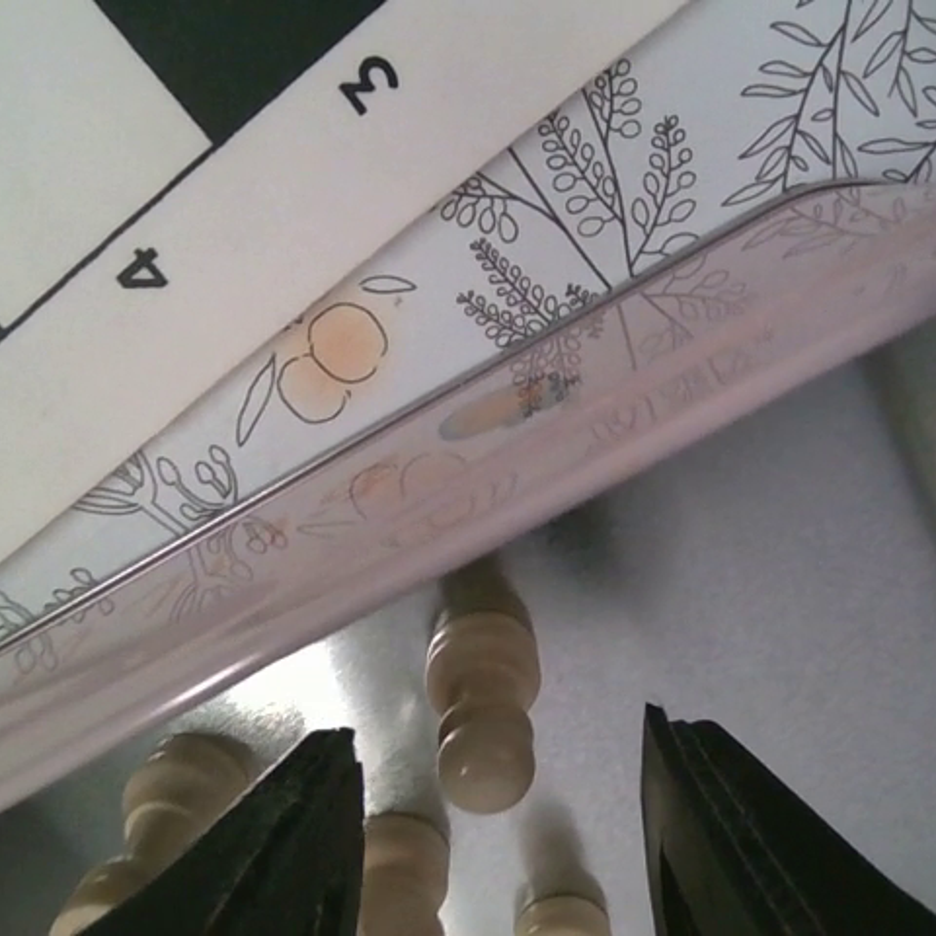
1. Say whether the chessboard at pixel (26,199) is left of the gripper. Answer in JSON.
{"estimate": true}
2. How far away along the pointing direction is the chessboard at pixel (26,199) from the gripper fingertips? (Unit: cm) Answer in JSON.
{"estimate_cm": 3.5}
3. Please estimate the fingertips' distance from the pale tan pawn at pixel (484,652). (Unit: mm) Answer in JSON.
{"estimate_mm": 19}
